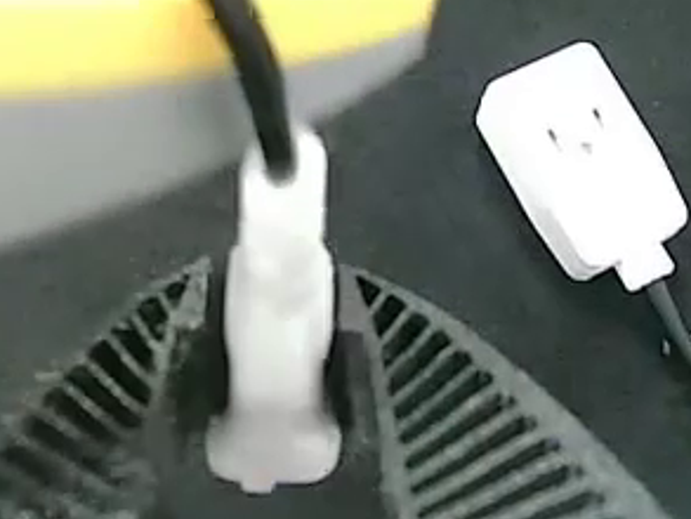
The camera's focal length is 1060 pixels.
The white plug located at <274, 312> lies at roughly 12.1 cm from the camera.
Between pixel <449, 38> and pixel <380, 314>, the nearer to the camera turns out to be pixel <380, 314>.
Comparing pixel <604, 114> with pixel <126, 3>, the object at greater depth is pixel <604, 114>.
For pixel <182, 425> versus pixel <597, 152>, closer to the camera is pixel <182, 425>.
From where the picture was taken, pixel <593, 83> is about 22.9 cm away.
